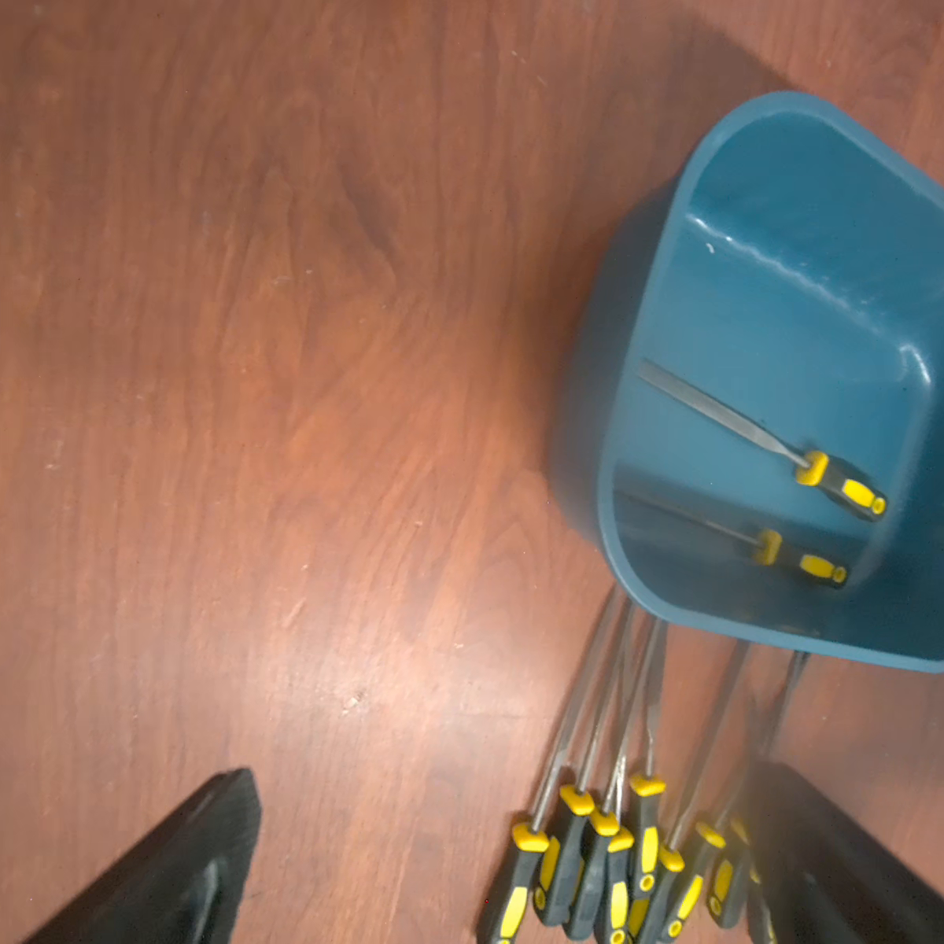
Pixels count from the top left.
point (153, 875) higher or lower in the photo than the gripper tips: lower
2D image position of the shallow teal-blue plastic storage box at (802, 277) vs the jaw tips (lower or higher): higher
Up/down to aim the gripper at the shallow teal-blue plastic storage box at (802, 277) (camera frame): up
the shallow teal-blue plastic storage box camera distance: 26 centimeters
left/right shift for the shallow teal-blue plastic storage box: 14 centimeters to the right
